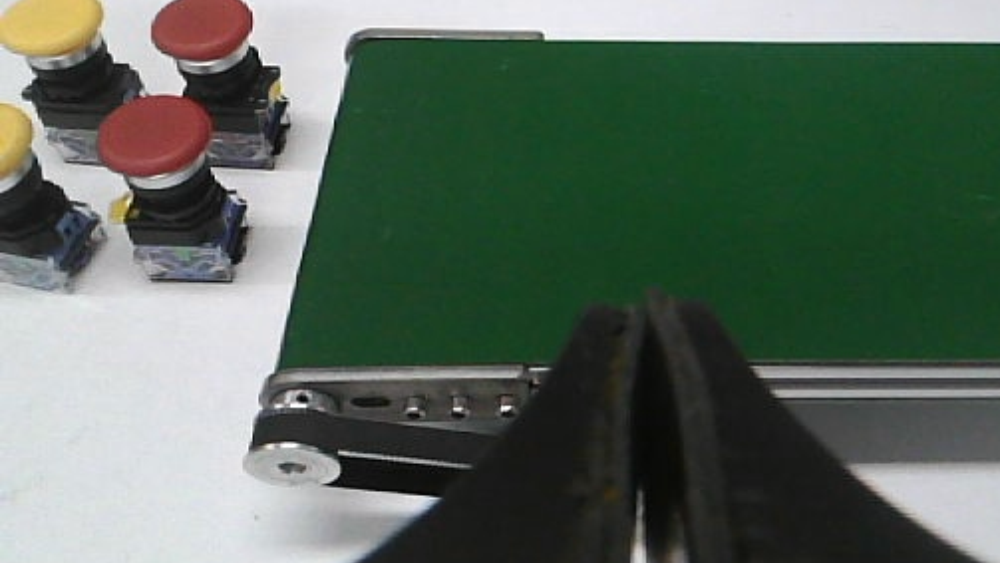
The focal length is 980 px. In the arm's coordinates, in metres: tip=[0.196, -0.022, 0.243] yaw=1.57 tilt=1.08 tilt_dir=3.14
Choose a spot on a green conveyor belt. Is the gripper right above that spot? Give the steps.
Green conveyor belt: pixel (796, 199)
Spot straight below the gripper: below the picture
Offset right in the picture ≈ 0.066 m
Offset up in the picture ≈ 0.169 m
Picture right, in the arm's axes = (cos(yaw), sin(yaw)) = (cos(1.57), sin(1.57)) = (0.001, 1.000)
Picture up, in the arm's axes = (-sin(yaw), cos(yaw)) = (-1.000, 0.001)
Move = offset right · picture right + offset up · picture up = 0.066 · (0.001, 1.000) + 0.169 · (-1.000, 0.001) = (-0.169, 0.066) m
New position = tip + move = (0.196, -0.022) + (-0.169, 0.066) = (0.027, 0.044) m
Length of the move = √((-0.169)² + 0.066²) = 0.181 m
Lined up (within 0.02 m)? 0.181 ≥ 0.02, so no
